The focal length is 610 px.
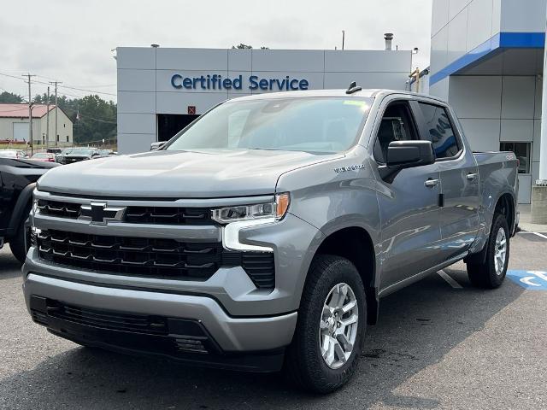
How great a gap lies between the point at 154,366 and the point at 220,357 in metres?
1.26

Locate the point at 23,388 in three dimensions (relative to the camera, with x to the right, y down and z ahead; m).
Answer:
(-1.60, 1.17, 3.90)

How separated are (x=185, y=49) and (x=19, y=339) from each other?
23.3m

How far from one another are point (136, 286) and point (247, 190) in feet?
2.59

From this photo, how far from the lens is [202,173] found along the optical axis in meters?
3.40

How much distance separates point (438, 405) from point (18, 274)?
573 cm

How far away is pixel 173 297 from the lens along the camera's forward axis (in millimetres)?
3168

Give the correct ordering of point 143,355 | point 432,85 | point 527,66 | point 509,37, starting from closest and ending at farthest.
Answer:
point 143,355 < point 509,37 < point 527,66 < point 432,85

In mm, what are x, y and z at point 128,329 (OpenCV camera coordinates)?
(-786, 674, 3303)

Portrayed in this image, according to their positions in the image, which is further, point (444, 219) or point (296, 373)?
point (444, 219)

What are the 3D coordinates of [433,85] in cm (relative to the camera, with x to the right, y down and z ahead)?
(587, -437, 2230)

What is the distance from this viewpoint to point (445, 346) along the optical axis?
191 inches

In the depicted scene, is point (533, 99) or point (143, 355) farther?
point (533, 99)

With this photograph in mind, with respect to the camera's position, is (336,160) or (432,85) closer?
(336,160)

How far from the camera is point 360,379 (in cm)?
410

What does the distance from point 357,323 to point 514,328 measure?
6.96ft

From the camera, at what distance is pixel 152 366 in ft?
14.1

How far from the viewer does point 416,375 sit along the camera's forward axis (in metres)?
4.18

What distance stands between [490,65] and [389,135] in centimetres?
1470

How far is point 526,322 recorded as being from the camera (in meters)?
5.55

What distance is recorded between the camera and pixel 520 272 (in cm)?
796

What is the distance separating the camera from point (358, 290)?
396cm

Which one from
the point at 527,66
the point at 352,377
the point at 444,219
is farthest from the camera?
the point at 527,66
